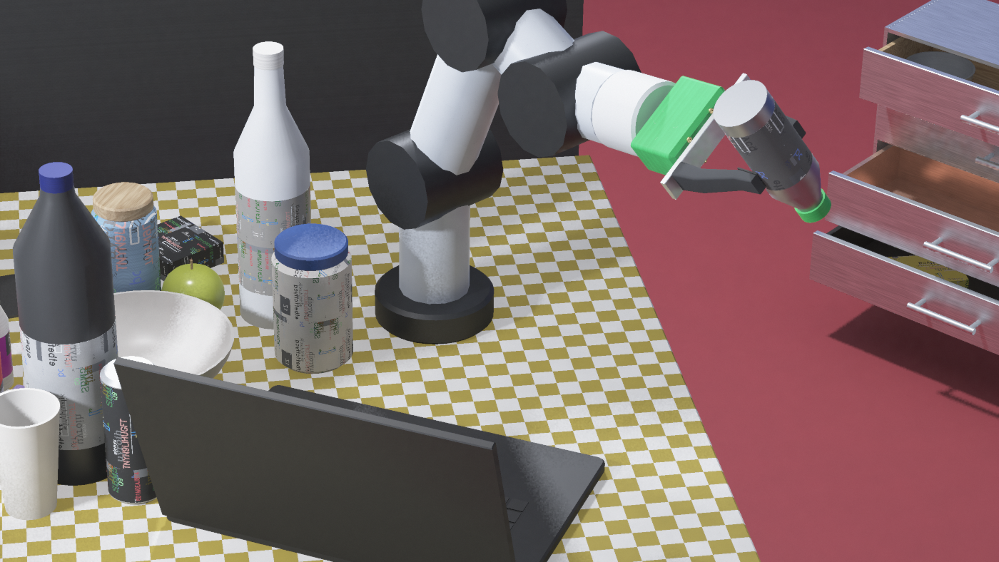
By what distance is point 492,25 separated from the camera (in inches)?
97.87

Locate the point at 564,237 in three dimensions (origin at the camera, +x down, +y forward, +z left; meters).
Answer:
(-0.048, 2.937, -0.071)

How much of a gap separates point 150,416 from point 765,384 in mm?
2112

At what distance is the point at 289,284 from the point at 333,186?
0.41 m

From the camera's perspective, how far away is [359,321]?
2777 mm

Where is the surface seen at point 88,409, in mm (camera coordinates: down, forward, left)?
(118, 2475, 379)

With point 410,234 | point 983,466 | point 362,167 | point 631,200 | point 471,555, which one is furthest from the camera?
point 631,200

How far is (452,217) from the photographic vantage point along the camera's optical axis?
2.70 metres

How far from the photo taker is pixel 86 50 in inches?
120.56

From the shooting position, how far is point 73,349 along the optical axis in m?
2.44

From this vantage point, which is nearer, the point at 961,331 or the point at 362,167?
the point at 362,167

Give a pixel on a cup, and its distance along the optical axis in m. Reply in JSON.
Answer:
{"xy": [29, 452], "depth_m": 2.418}

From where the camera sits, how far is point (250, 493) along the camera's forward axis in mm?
2377

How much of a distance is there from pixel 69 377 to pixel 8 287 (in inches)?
15.62

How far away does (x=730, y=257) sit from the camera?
15.351ft

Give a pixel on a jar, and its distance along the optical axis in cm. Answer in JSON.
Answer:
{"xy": [312, 298], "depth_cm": 263.6}

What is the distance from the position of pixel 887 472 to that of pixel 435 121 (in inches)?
66.56

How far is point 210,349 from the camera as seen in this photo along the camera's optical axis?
2.69 metres

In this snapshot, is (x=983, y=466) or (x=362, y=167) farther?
(x=983, y=466)
